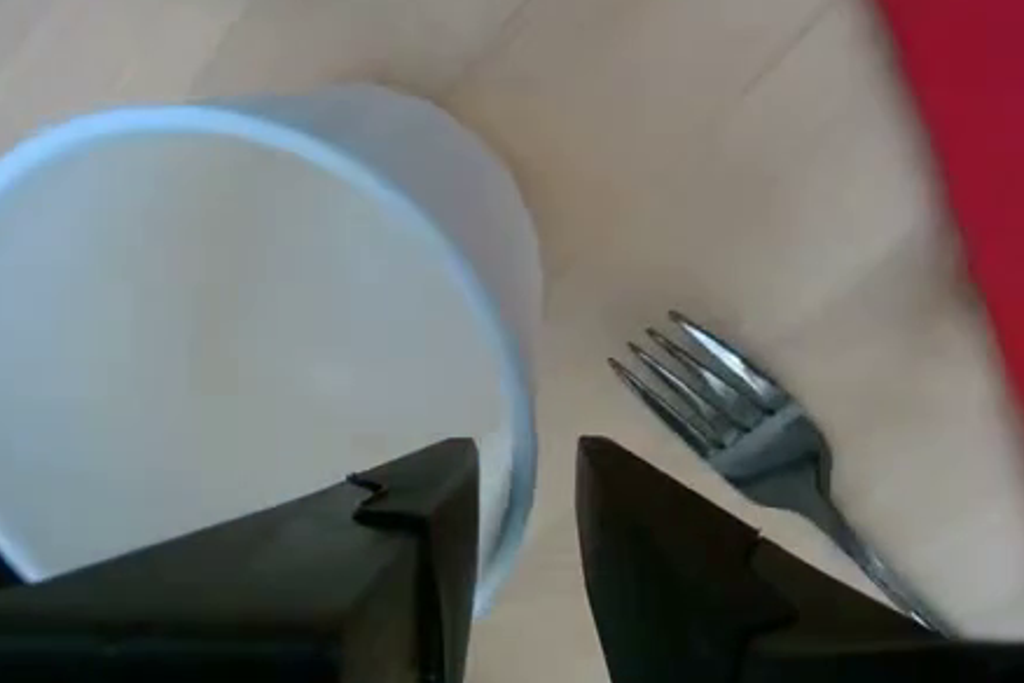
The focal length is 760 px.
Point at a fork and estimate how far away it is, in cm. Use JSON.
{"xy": [735, 415], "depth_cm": 19.1}
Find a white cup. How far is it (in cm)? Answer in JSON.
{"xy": [230, 305], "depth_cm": 16.4}
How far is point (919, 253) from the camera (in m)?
0.173
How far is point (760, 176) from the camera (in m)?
0.172
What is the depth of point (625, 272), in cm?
18.4
